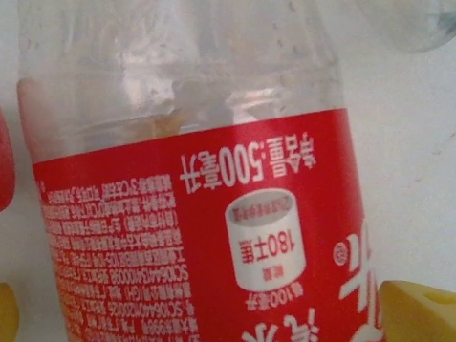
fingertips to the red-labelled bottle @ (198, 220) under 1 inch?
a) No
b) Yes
a)
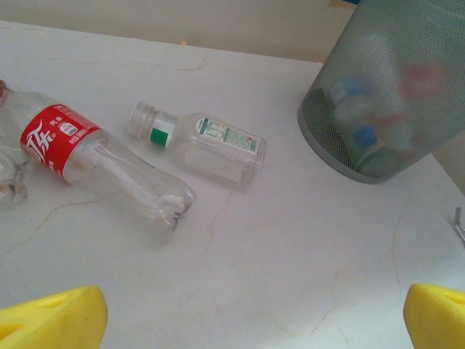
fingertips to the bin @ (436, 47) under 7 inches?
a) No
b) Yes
a)
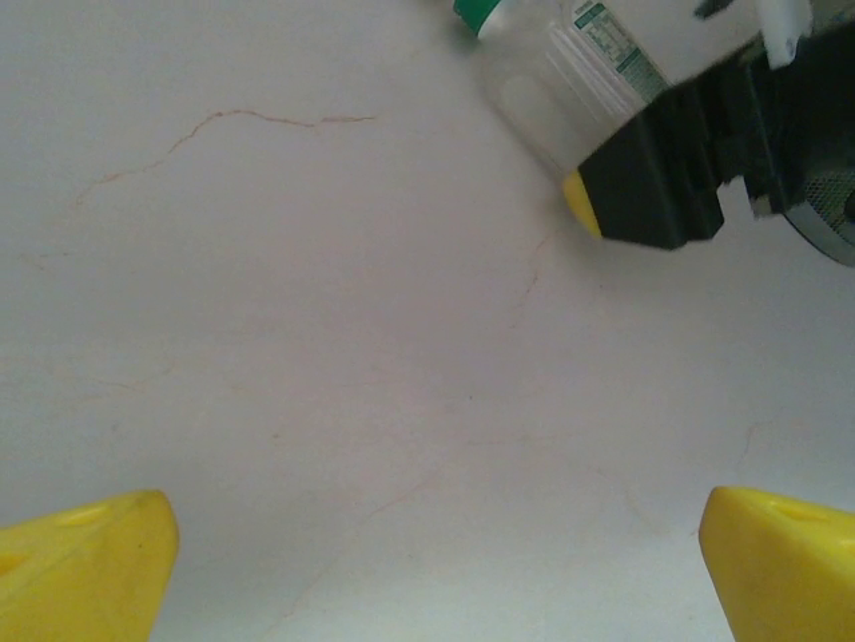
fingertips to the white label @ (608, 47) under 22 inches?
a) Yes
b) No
a)
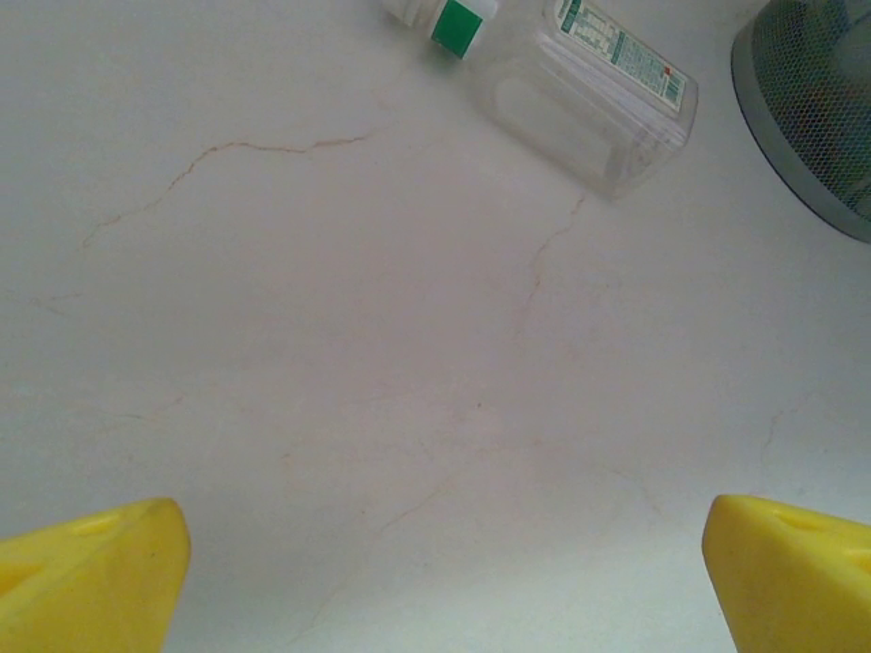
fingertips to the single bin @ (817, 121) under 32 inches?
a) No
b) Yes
b)
